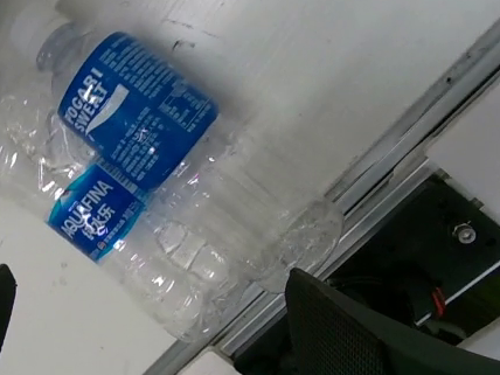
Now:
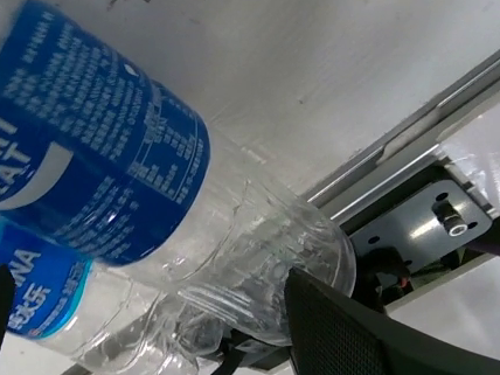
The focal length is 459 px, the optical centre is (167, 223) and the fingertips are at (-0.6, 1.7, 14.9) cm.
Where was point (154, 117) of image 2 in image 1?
[179, 85]
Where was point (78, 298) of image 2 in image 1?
[132, 223]
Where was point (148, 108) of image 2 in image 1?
[176, 80]
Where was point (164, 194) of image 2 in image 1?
[179, 124]
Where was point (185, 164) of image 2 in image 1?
[195, 111]
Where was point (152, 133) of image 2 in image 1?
[176, 92]
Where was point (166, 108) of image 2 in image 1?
[189, 86]
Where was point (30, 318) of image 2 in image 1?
[100, 230]
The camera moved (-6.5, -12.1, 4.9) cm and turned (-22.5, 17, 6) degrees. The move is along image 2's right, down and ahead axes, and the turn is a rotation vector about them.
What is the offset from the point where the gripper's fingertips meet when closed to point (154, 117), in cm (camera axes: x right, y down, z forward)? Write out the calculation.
In image 1: (179, 85)
Lens distortion: small
Corrected for the turn = (179, 85) rotated by (22.5, -17, -6) degrees = (-7, -159)
Shift in y = -159 − 117 = -276 px
Pixels from centre = -159 − 223 = -382 px
Depth = (focal length × move down − pixels from centre × move ahead) ÷ shift = (459 × (-12.1) − (-382) × 4.9) ÷ (-276) = (-5553.9 − (-1871.8)) ÷ (-276) = -3682.1 ÷ (-276) = 13.3 cm
Right of the camera = (x − centre x) × depth ÷ focal length = (154 − 167) × 13.3 ÷ 459 = -0.4 cm
Down from the camera = (y − centre y) × depth ÷ focal length = (117 − 223) × 13.3 ÷ 459 = -3.1 cm
Offset = (right, down, depth) − fingertips = (-0.4, -3.1, 13.3) − (-0.6, 1.7, 14.9) = (0.2, -4.8, -1.6) cm
Is that point where the fingertips would close? no
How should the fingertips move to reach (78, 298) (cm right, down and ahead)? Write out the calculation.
In image 1: (132, 223)
Lens distortion: small
Corrected for the turn = (132, 223) rotated by (22.5, -17, -6) degrees = (-34, 37)
Shift in y = 37 − 298 = -261 px
Pixels from centre = 37 − 223 = -186 px
Depth = (focal length × move down − pixels from centre × move ahead) ÷ shift = (459 × (-12.1) − (-186) × 4.9) ÷ (-261) = (-5553.9 − (-911.4)) ÷ (-261) = -4642.5 ÷ (-261) = 17.8 cm
Right of the camera = (x − centre x) × depth ÷ focal length = (78 − 167) × 17.8 ÷ 459 = -3.5 cm
Down from the camera = (y − centre y) × depth ÷ focal length = (298 − 223) × 17.8 ÷ 459 = 2.9 cm
Offset = (right, down, depth) − fingertips = (-3.5, 2.9, 17.8) − (-0.6, 1.7, 14.9) = (-2.9, 1.2, 2.9) cm
Is that point where the fingertips would close? no
